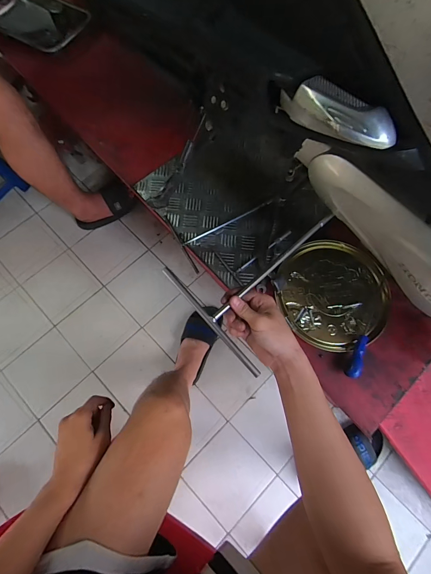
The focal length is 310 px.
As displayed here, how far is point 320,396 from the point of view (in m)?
0.397

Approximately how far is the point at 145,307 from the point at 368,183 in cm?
76.9

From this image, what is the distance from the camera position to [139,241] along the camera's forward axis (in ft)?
3.610

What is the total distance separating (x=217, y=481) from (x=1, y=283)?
0.924 meters

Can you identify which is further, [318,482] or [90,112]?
[90,112]

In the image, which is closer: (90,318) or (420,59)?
(420,59)

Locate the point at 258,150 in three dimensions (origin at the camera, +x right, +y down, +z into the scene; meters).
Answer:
(0.121, -0.379, 0.850)

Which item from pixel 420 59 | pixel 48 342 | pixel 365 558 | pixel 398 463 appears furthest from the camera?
pixel 48 342

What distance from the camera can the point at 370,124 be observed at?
0.952ft

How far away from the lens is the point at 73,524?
14.91 inches

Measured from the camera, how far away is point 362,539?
0.325 meters

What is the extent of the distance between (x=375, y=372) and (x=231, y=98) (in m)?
0.604

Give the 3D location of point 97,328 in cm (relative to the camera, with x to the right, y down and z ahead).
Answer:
(-38.0, 13.3, 98.9)

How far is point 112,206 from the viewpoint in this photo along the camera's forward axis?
1059mm

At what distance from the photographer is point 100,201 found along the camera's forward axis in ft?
3.459

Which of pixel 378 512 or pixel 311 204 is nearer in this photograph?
pixel 378 512

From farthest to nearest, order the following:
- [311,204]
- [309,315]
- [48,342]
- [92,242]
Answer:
[92,242] → [48,342] → [311,204] → [309,315]

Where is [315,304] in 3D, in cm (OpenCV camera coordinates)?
(22.7, 4.0, 68.7)

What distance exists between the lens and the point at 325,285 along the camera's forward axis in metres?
0.696

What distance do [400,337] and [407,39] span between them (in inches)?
23.48

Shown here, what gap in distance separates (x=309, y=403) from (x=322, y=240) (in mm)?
459

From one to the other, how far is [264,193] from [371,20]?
1.716ft

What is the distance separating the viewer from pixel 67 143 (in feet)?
3.936
